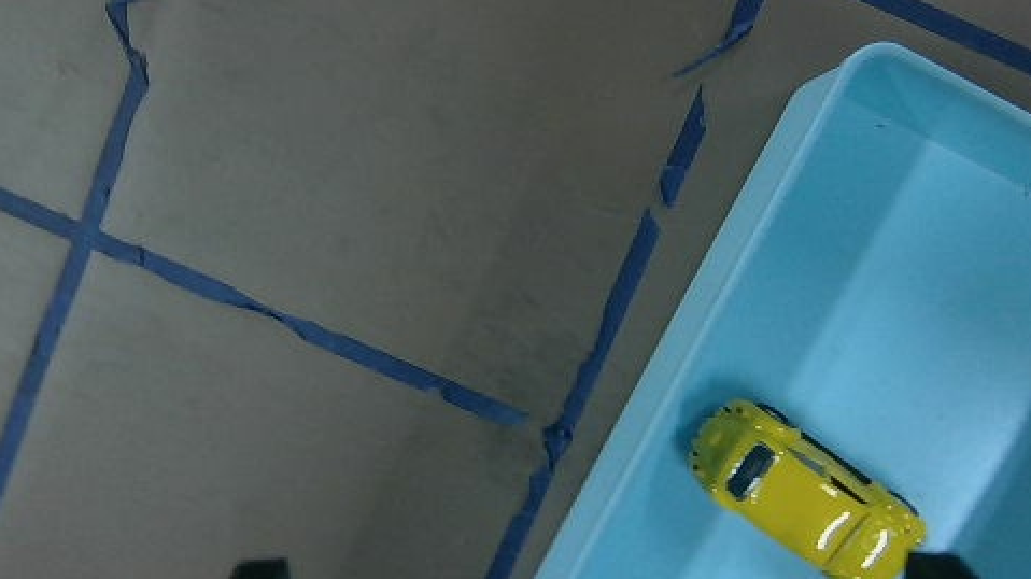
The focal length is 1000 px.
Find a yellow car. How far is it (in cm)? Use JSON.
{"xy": [763, 470], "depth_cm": 41.8}
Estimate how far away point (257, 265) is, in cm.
45.8
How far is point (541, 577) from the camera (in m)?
0.45
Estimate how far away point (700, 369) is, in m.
0.45
